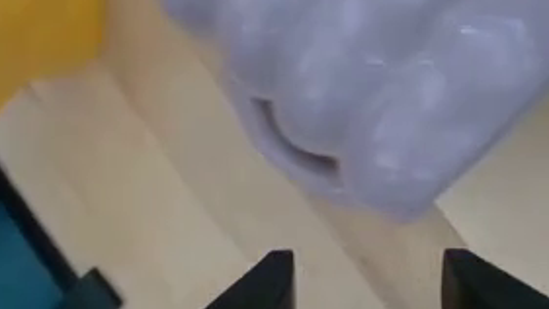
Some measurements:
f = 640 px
**Question:** Is the separation between the point at 329,122 and the camera under 20 cm? Yes or no?
**Answer:** Yes

**Question:** depth from camera for the point at 163,202
**Answer:** About 30.3 cm

**Question:** How much farther into the scene does the point at 262,214 lie than the point at 454,83?
**Answer:** About 14.0 cm

**Question:** What's the z-distance of the point at 45,286 from the camera?
**Answer:** About 54.6 cm

**Question:** Is it the point at 16,300 or the point at 274,42 that's farther from the camera?
**Answer:** The point at 16,300

**Question:** Measure the straight-line distance from the point at 454,83 to the point at 45,286.
**Answer:** About 48.8 cm

